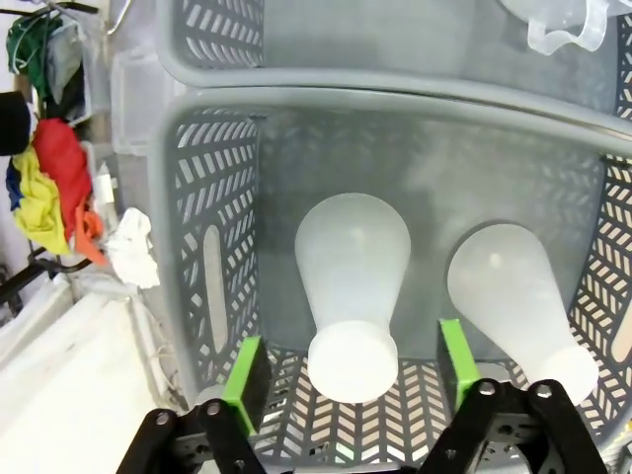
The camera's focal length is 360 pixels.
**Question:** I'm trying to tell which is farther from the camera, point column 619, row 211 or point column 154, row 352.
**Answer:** Point column 154, row 352 sits farther back.

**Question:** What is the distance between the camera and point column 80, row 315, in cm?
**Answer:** It's roughly 128 centimeters from the lens.

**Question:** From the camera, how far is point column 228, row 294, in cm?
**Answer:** It's roughly 23 centimeters from the lens.

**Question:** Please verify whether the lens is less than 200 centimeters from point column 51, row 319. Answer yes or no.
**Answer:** yes

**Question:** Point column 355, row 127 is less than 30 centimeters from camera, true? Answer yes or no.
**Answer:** yes

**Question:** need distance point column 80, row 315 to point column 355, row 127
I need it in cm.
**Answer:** Looks like 152 centimeters.

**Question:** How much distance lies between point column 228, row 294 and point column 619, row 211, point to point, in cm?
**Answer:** 30 centimeters

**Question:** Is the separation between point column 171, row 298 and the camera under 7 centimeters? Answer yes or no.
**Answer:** no

